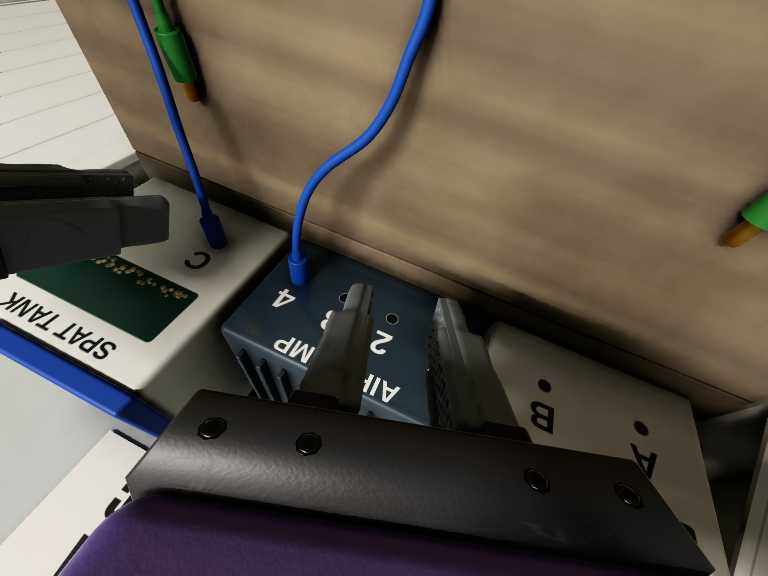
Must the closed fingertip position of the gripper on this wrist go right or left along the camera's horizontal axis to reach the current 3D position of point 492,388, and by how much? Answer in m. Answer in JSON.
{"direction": "right", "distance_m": 0.025}

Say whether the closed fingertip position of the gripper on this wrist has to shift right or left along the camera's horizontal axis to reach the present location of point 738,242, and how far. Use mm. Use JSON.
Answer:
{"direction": "right", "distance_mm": 158}

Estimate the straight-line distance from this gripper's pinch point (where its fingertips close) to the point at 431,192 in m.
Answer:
0.094

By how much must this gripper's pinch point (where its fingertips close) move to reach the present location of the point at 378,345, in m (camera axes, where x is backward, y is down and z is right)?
(-0.077, 0.029, -0.012)

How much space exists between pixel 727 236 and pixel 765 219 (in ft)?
0.051

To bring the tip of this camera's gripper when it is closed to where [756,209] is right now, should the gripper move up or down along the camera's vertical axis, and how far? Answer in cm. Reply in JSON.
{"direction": "up", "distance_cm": 4.8}

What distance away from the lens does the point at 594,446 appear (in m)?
0.206

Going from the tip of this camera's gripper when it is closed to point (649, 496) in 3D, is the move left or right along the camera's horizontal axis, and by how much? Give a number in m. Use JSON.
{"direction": "right", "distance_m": 0.042}

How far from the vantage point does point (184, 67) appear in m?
0.195

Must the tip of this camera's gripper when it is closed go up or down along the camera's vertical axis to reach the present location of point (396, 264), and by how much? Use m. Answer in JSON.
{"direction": "up", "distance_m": 0.034}

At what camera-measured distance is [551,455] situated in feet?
0.207

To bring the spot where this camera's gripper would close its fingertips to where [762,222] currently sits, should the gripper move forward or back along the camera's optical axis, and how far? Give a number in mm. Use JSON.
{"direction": "back", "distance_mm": 20}

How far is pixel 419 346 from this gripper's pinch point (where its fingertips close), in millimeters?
89

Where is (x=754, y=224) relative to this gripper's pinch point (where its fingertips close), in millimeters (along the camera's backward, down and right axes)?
(17, -42, 155)

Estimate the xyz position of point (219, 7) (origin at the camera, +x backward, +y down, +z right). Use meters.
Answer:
(-0.172, -0.158, -0.092)

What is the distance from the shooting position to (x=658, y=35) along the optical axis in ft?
0.383

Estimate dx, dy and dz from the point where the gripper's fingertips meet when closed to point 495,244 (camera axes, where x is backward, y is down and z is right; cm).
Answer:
(-5.8, -4.4, 6.8)

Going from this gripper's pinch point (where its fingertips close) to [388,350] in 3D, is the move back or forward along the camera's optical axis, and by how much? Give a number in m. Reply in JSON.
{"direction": "forward", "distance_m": 0.075}

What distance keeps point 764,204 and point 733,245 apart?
2.1 cm
